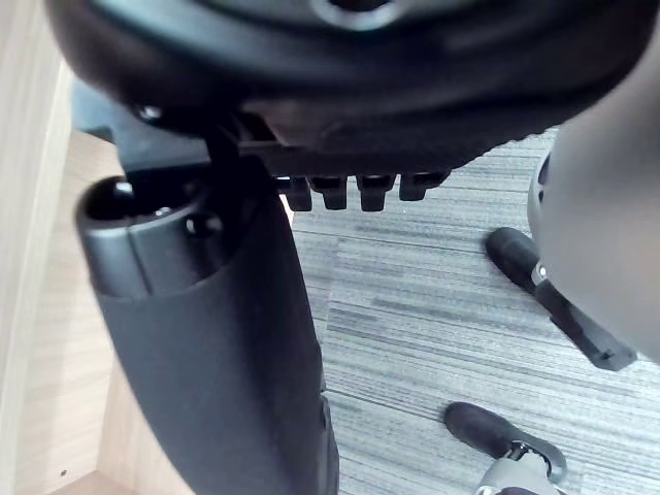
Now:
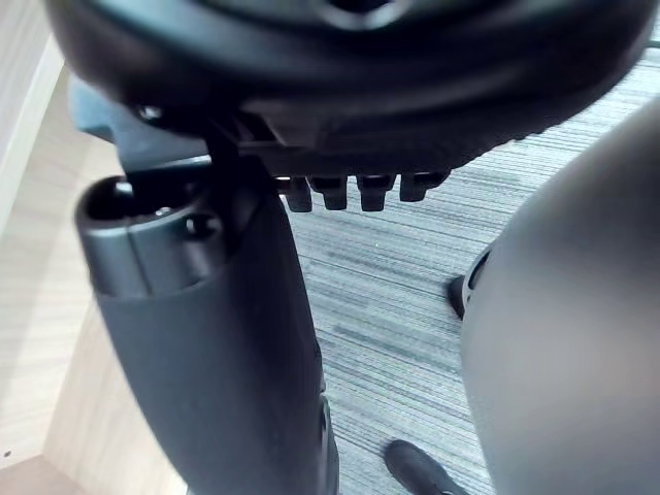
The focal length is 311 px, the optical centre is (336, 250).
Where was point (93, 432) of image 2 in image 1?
[146, 439]
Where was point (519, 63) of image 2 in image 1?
on the gripper
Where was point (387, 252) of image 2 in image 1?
[416, 217]
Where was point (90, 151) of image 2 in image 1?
[101, 158]
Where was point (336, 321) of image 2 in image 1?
[374, 294]
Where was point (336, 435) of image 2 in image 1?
[391, 407]
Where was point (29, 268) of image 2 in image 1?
[60, 282]
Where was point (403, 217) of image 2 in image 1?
hidden
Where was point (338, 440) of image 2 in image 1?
[394, 412]
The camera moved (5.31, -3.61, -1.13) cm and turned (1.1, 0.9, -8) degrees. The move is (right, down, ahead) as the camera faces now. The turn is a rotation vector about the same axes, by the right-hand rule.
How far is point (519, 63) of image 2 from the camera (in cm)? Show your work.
Match in image 1: it moves with the camera, so can't triangulate
Estimated depth ≈ 4.2 cm
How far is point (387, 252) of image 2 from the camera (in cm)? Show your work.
Match in image 1: (416, 217)
Lens distortion: small
With the camera's turn undone = (416, 217) rotated by (-1.1, -0.9, 8) degrees = (414, 234)
Disparity in x = 414 - 387 = 27 px
Pixels from centre = 414 - 336 = 78 px
Depth = (focal length * move right - pixels from centre * move ahead) / disparity = (311 * 5.31 - 78 * (-1.13)) / 27 = (1651.41 - (-88.14)) / 27 = 1739.55 / 27 = 64.4 cm
